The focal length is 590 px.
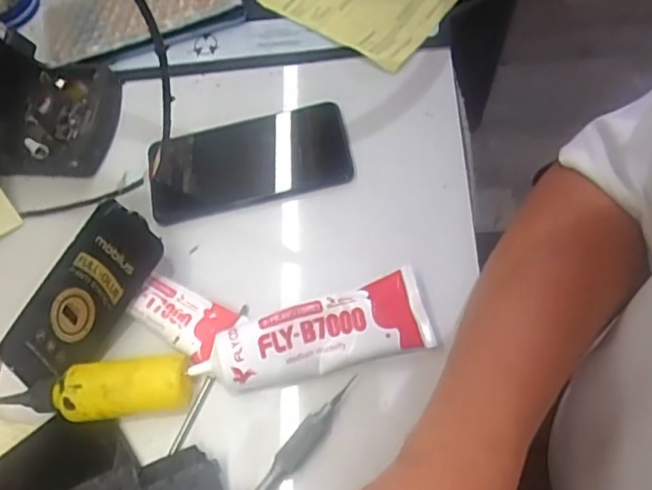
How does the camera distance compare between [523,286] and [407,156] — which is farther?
[407,156]

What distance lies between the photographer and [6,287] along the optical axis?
47.0 cm

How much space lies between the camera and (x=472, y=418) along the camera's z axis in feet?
0.954

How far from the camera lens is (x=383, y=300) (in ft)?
1.313

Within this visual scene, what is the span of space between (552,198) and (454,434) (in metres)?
0.166

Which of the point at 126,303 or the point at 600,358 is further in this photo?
the point at 126,303

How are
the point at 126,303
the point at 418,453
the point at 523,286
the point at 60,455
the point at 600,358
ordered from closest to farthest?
the point at 418,453 → the point at 523,286 → the point at 600,358 → the point at 126,303 → the point at 60,455

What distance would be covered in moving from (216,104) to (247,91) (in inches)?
1.19

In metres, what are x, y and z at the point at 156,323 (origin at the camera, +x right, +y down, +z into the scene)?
(-0.118, 0.054, 0.419)

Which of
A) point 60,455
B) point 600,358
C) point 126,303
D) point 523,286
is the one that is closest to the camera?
point 523,286

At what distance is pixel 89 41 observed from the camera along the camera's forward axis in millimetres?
519

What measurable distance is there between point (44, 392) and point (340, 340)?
20.0 cm

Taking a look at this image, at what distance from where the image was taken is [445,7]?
0.516 metres

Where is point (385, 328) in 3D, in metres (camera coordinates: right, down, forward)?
(0.040, 0.055, 0.391)

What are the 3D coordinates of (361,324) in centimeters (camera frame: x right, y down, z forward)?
(2.4, 5.2, 39.3)

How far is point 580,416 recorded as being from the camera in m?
0.404

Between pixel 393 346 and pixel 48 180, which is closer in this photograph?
pixel 393 346

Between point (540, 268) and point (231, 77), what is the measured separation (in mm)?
331

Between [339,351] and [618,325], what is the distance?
0.576 feet

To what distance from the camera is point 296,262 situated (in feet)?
2.443

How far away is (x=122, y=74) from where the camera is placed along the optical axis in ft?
1.746

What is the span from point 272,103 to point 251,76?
0.037 metres

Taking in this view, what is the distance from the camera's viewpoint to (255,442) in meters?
0.403
